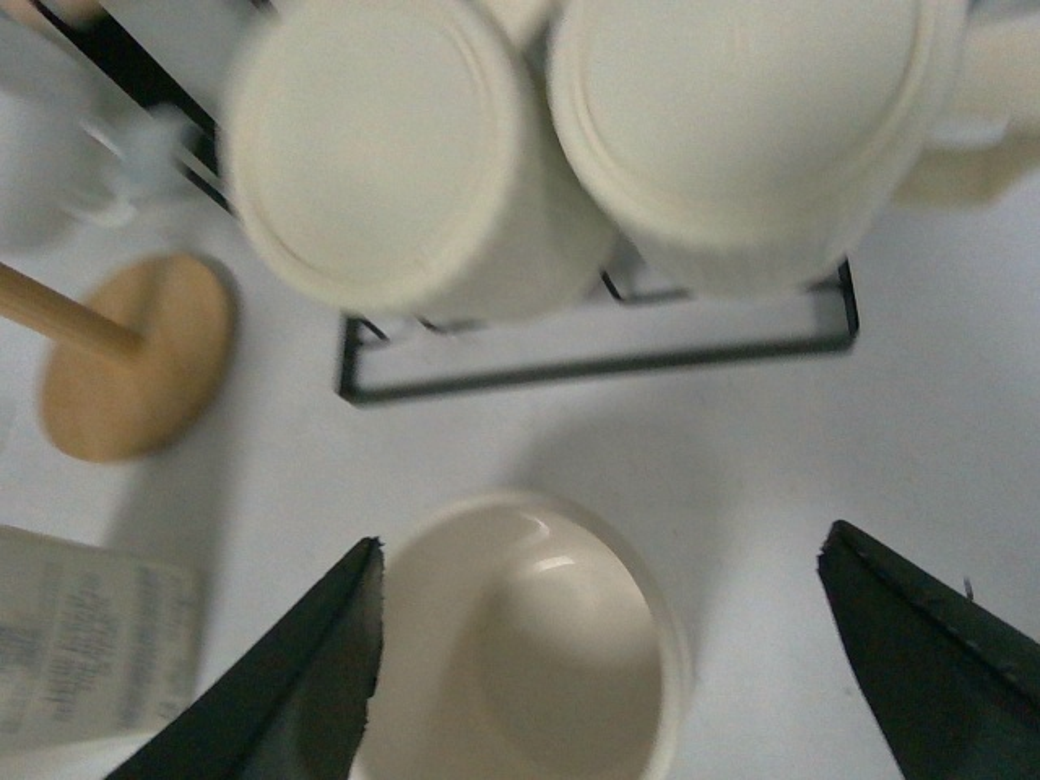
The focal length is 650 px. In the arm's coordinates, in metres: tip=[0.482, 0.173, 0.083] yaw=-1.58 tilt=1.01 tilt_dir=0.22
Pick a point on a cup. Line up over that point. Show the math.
Cup: at (402, 179)
Going straight down, the gripper lands at: (641, 604)
Offset right in the image ≈ -0.032 m
Offset up in the image ≈ 0.075 m
Image right, in the arm's axes = (cos(yaw), sin(yaw)) = (cos(-1.58), sin(-1.58)) = (-0.009, -1.000)
Image up, in the arm's axes = (-sin(yaw), cos(yaw)) = (1.000, -0.009)
Move = offset right * image right + offset up * image up = -0.032 * (-0.009, -1.000) + 0.075 * (1.000, -0.009) = (0.075, 0.031) m
Target = tip + move = (0.482, 0.173) + (0.075, 0.031) = (0.557, 0.204) m
Length of the move = sqrt(0.075^2 + 0.031^2) = 0.081 m
Lined up already (within 0.02 m)? 0.081 >= 0.02, so no
